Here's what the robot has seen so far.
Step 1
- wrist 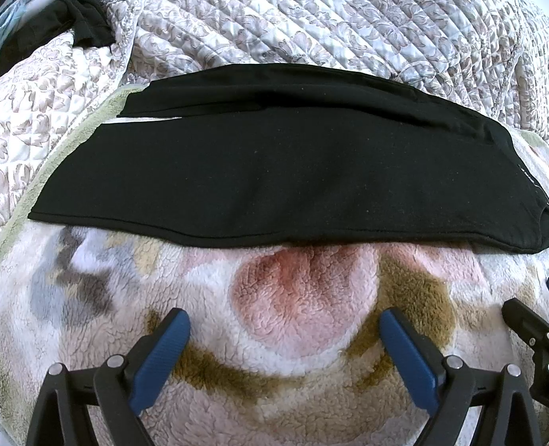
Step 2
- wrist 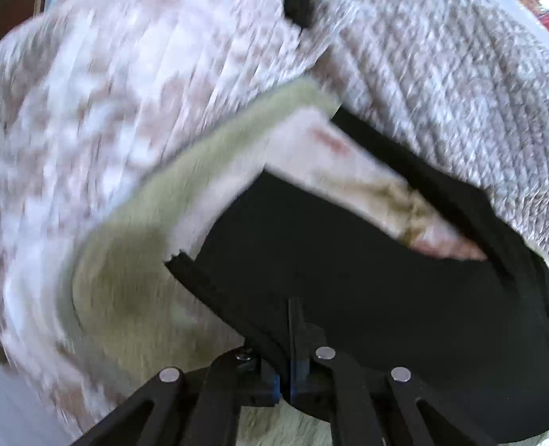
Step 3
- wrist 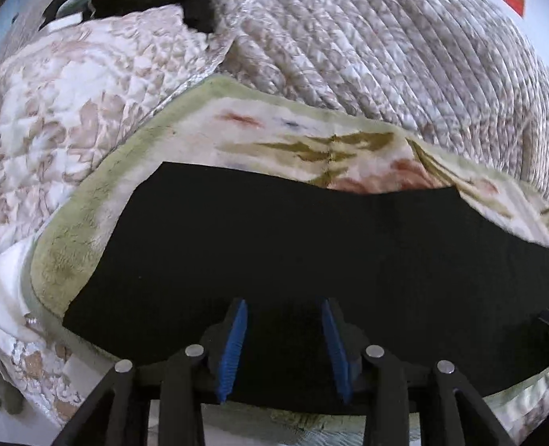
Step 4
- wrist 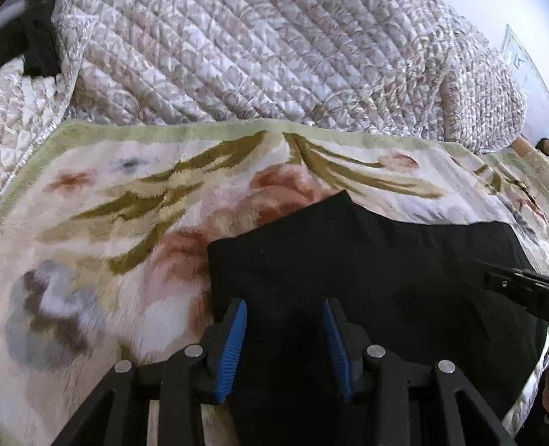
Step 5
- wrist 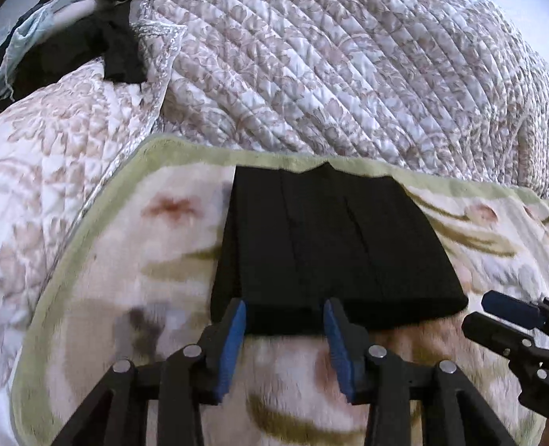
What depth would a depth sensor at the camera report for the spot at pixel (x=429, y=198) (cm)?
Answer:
32.9 centimetres
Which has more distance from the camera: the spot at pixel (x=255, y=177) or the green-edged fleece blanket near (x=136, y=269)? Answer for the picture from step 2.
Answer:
the spot at pixel (x=255, y=177)
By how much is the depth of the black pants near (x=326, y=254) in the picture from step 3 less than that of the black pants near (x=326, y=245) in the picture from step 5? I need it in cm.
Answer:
4.6 centimetres
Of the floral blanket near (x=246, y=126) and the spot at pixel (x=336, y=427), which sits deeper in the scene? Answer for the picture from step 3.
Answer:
the floral blanket near (x=246, y=126)
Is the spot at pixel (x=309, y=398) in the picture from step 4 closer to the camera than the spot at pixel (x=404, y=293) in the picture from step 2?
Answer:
yes
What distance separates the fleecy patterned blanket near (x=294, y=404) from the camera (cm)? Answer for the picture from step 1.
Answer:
8.0 centimetres
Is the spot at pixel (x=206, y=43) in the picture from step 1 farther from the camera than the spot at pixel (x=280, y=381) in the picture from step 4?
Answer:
yes
